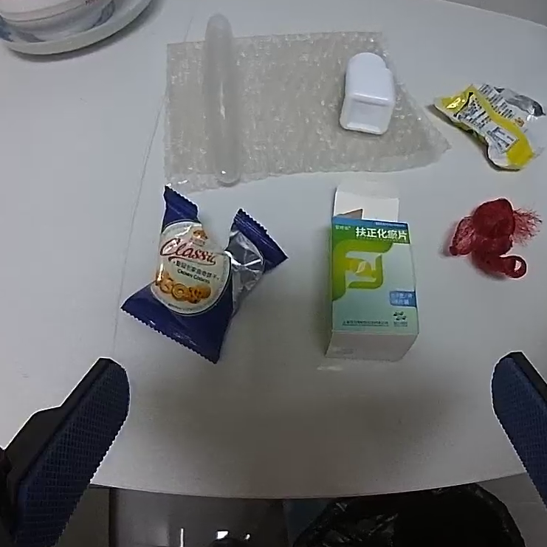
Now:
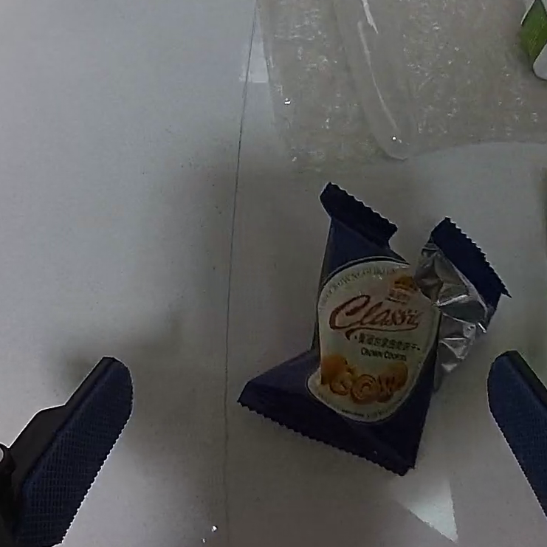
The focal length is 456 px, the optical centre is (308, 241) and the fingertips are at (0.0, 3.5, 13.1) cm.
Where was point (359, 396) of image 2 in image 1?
[176, 295]
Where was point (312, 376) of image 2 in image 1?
[153, 284]
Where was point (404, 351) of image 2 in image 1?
[208, 278]
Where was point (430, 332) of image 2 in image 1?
[224, 270]
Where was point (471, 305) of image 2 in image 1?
[261, 263]
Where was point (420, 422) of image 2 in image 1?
[224, 329]
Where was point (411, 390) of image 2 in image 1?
[213, 303]
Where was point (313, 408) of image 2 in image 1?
[154, 304]
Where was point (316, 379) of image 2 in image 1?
[154, 284]
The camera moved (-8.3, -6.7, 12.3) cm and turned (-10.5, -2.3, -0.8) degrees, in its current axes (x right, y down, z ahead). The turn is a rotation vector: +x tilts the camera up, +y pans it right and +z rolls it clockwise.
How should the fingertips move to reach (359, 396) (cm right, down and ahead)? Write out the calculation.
Same point in image 1: (176, 295)
Lens distortion: small
Without the rotation = (176, 295) rotated by (10.5, 2.3, 0.8) degrees = (196, 209)
Parallax in y = 209 − 396 = -187 px
Pixels from centre = 209 − 241 = -32 px
Depth = (focal length × move down − pixels from centre × move ahead) ÷ parallax = (456 × (-6.7) − (-32) × 12.3) ÷ (-187) = (-3055.2 − (-393.6)) ÷ (-187) = -2661.6 ÷ (-187) = 14.2 cm
Right of the camera ≈ 1.7 cm
Down from the camera ≈ 5.1 cm
Offset = (right, down, depth) − fingertips = (1.7, 5.1, 14.2) − (0.0, 3.5, 13.1) = (1.7, 1.6, 1.1) cm
Between the fingers? no
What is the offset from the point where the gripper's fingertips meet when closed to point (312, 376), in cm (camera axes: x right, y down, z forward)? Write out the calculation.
Same point in image 1: (153, 284)
Lens distortion: small
Without the rotation = (153, 284) rotated by (10.5, 2.3, 0.8) degrees = (173, 198)
Parallax in y = 198 − 376 = -178 px
Pixels from centre = 198 − 241 = -43 px
Depth = (focal length × move down − pixels from centre × move ahead) ÷ parallax = (456 × (-6.7) − (-43) × 12.3) ÷ (-178) = (-3055.2 − (-528.9)) ÷ (-178) = -2526.3 ÷ (-178) = 14.2 cm
Right of the camera ≈ 0.1 cm
Down from the camera ≈ 4.4 cm
Offset = (right, down, depth) − fingertips = (0.1, 4.4, 14.2) − (0.0, 3.5, 13.1) = (0.1, 0.9, 1.1) cm
Between the fingers? maybe
